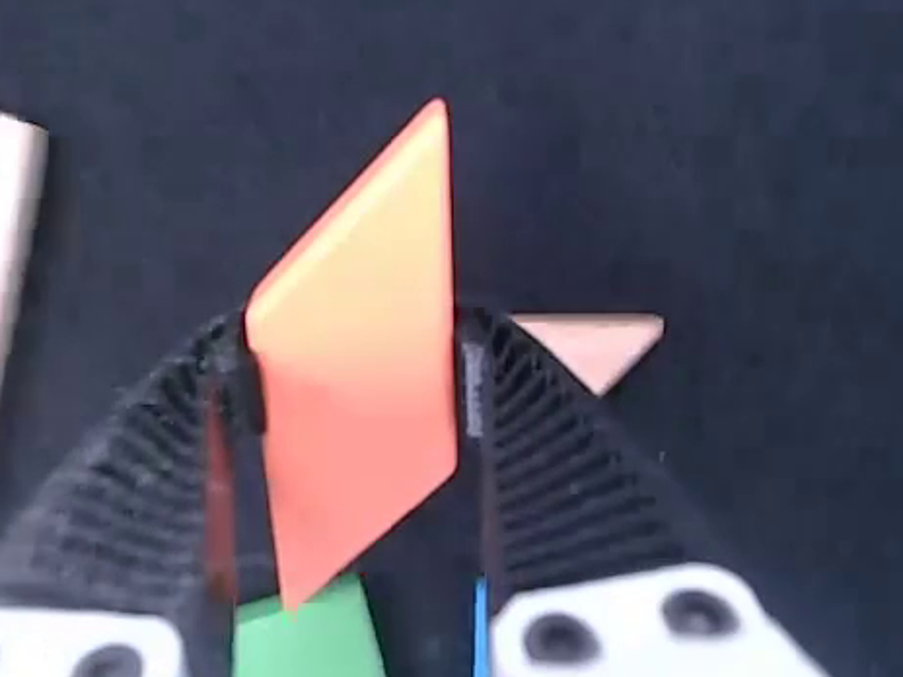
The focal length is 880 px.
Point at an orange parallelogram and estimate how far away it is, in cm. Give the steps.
Location: (366, 251)
Edge pixels: (256, 356), (452, 352)
Span in the image = √((452 − 256)² + (356 − 352)²) = 196 px
Physical span ≈ 2.9 cm
Distance from the camera = focal length × physical span / span in the image = 880 × 2.9 / 196 = 13.0 cm
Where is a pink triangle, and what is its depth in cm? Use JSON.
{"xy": [586, 343], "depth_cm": 16.8}
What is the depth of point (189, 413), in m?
0.11
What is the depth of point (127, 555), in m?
0.08
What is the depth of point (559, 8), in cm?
17.2
